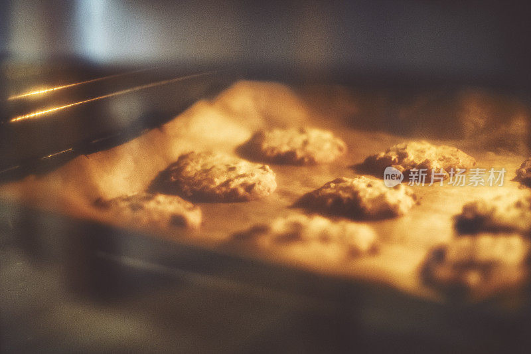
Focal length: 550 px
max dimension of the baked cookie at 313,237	6.8cm
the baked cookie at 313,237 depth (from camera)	26.6cm
